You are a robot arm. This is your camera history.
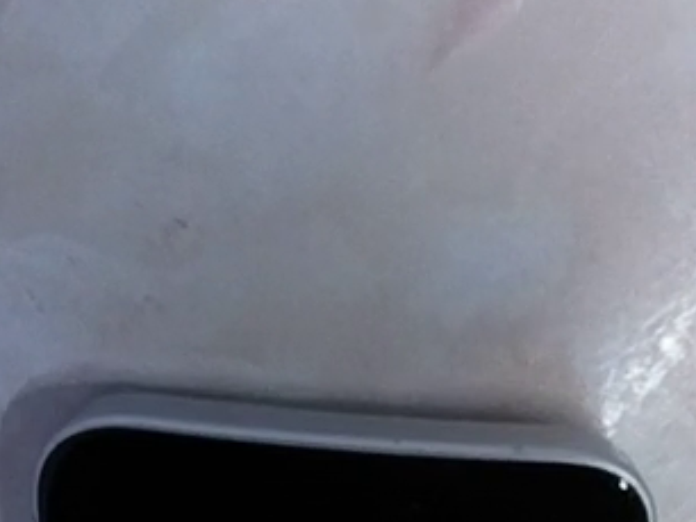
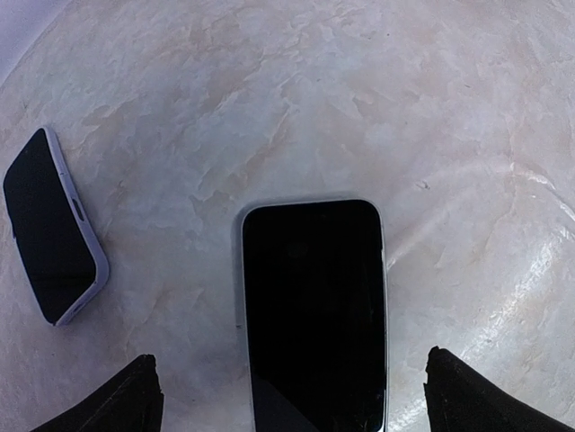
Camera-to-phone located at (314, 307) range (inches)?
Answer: 5.9
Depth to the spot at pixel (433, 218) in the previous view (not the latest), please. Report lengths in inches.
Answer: 3.4
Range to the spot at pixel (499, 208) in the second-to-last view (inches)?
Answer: 3.4
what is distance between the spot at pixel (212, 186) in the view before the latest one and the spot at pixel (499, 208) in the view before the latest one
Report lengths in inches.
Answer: 1.2
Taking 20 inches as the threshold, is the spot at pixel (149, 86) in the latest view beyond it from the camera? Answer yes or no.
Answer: no
